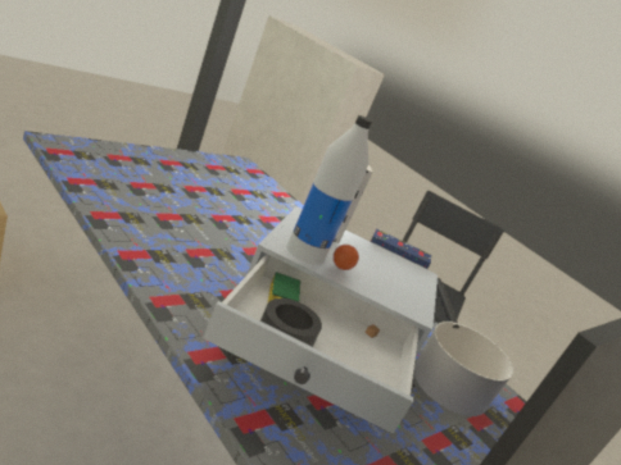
1. Could you estimate how far the pot near (452,375) is from the camera (m)? Use a full sentence.
The distance between the camera and the pot near (452,375) comes out to 1.19 meters.
2. In this photo, does the bottle near (331,195) lie less than 0.6 meters from the point the shot was taken from? Reply YES or NO.
NO
3. The ball near (345,256) and point (126,399): which one is nearer to the camera? Use a full sentence.
Of point (126,399) and the ball near (345,256), the one nearer the lens is the ball near (345,256).
4. Where along the depth axis is point (285,291), counting from the camera (m)? Use a full sentence.
The estimated depth of point (285,291) from the camera is 1.11 meters.
5. How far does point (126,455) lie from the point of view of this shot (m)? Use a full sentence.
From the lens, point (126,455) is about 1.76 meters away.
6. am i right that point (345,176) is further from camera than point (276,208)
Reply YES or NO.
NO
